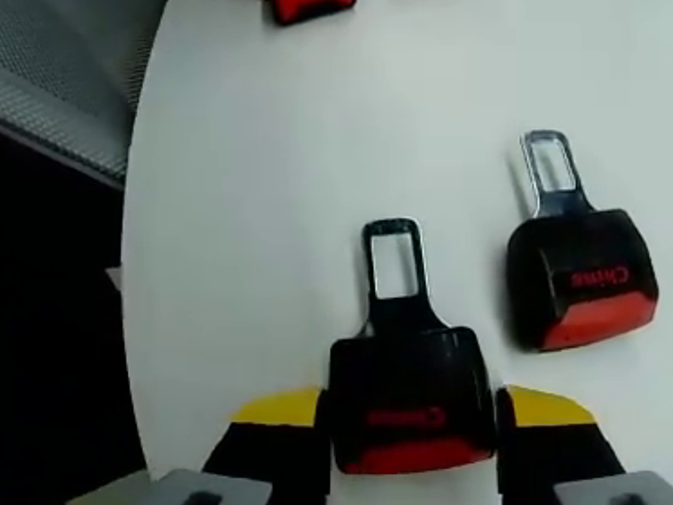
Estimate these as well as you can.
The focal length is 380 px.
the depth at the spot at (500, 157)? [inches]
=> Looks like 6.2 in.
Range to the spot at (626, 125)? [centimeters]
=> The depth is 15.4 cm.
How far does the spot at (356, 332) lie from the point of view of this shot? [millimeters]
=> The camera is 142 mm from the spot at (356, 332).
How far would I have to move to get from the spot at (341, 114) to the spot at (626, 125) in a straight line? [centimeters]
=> Around 15.4 cm, point to point.
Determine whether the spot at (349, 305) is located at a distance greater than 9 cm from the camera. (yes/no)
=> Yes
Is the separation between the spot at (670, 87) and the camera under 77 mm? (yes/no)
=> No
